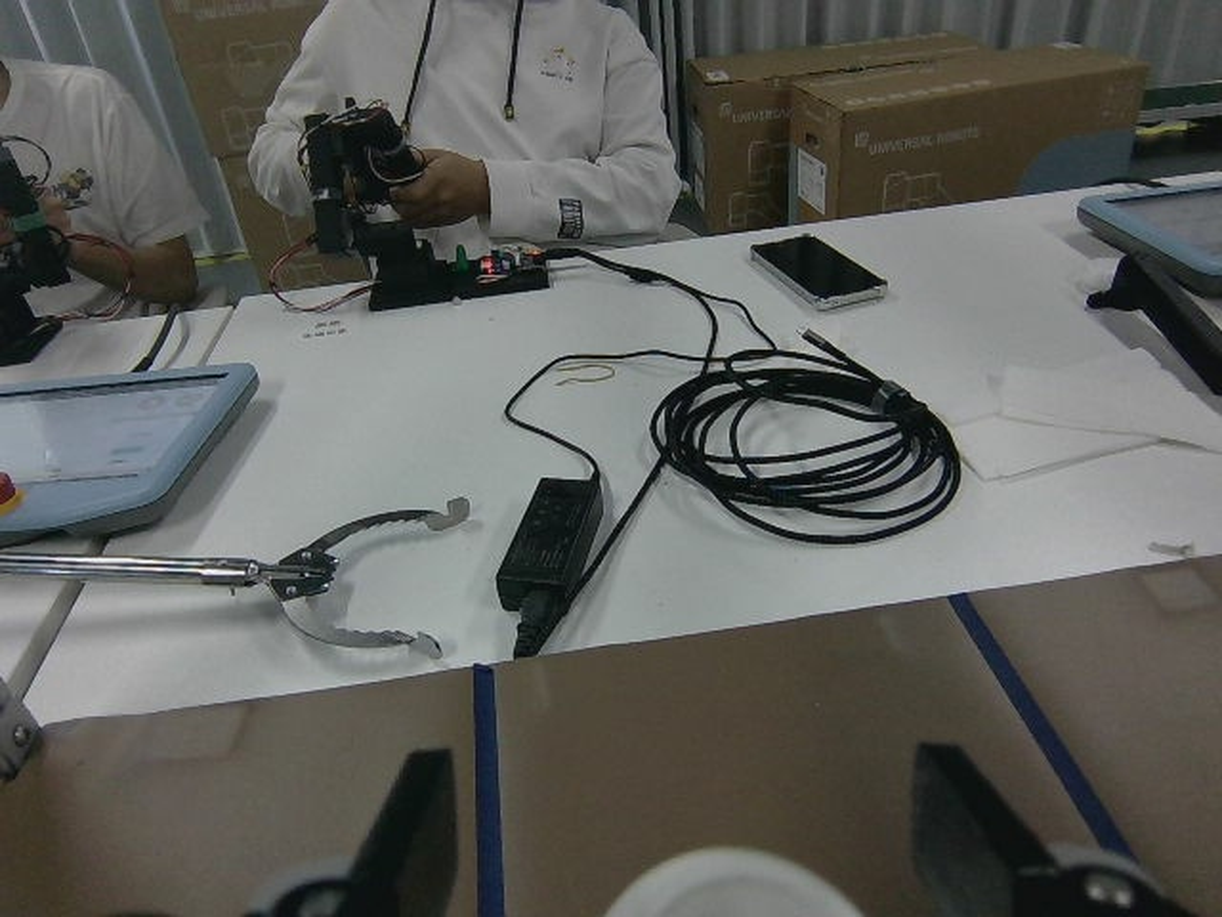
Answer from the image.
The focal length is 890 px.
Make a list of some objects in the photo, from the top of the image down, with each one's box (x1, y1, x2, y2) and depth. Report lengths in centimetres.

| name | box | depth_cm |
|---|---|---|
| blue-gray tablet | [1077, 181, 1222, 296] | 87.4 |
| black plastic stand | [353, 222, 550, 311] | 96.3 |
| smartphone | [750, 235, 888, 309] | 90.6 |
| black plastic stand | [0, 290, 63, 367] | 95.2 |
| coiled black cable | [651, 332, 960, 544] | 64.3 |
| blue-gray tablet | [0, 365, 258, 546] | 71.1 |
| black power adapter | [496, 478, 603, 657] | 56.0 |
| metal grabber tool | [0, 497, 470, 659] | 58.9 |

